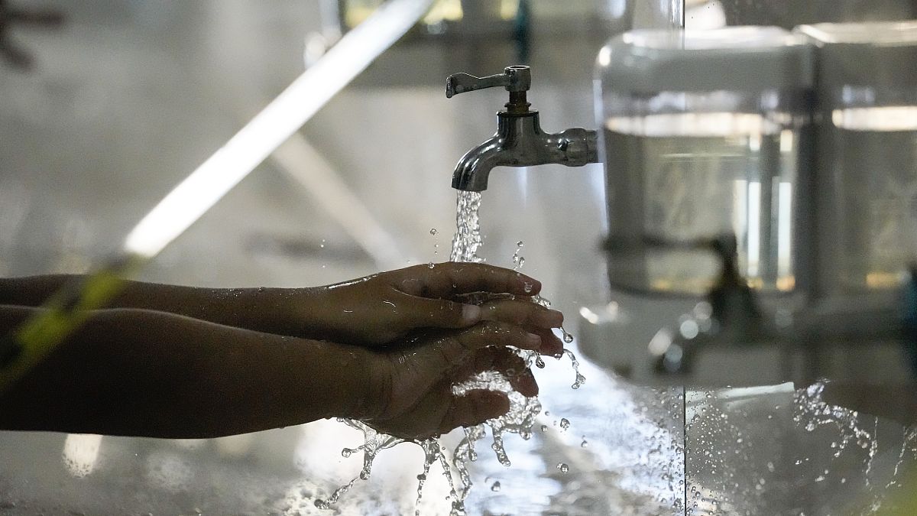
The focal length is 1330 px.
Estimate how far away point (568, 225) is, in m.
1.154
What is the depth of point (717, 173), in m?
0.931
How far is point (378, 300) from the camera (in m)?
0.900
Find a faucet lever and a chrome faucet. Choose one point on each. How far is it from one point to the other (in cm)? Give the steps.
Faucet lever: pixel (503, 79), depth ≈ 87.6 cm
Chrome faucet: pixel (515, 134), depth ≈ 89.4 cm
Difference across the image ≈ 3.6 cm
Depth difference = 89.4 - 87.6 = 1.8 cm
Distance = √(difference across the image² + depth difference²) = √(3.6² + 1.8²) = 4.0 cm
